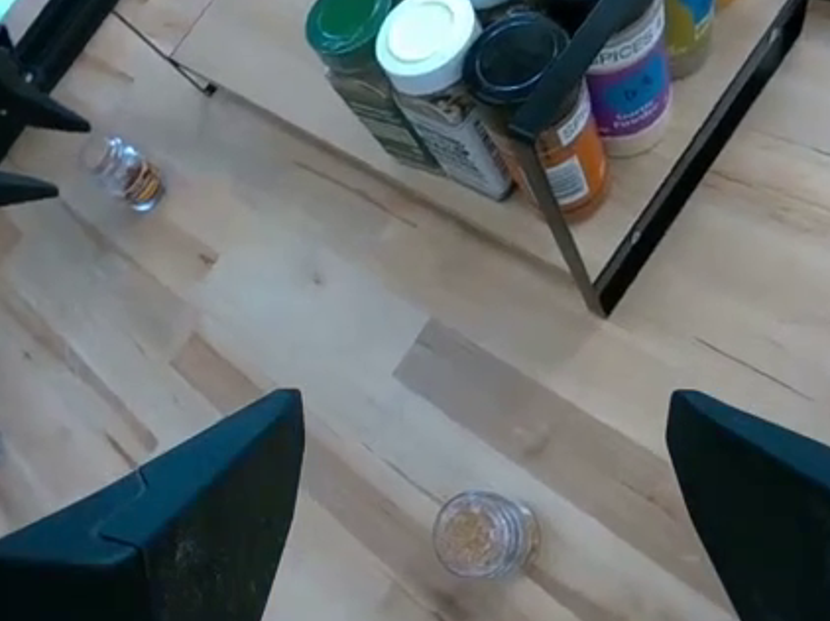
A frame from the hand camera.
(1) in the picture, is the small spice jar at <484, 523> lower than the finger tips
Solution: Yes
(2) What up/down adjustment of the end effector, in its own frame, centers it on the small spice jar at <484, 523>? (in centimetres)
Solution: 13.3 centimetres down
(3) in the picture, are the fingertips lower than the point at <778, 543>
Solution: No
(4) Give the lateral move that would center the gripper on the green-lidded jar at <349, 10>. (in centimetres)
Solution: 4.8 centimetres to the left
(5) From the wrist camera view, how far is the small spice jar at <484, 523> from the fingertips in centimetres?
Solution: 19.0 centimetres
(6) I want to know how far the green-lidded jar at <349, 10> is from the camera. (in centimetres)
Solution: 28.7 centimetres
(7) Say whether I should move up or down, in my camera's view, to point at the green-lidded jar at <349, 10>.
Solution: Up
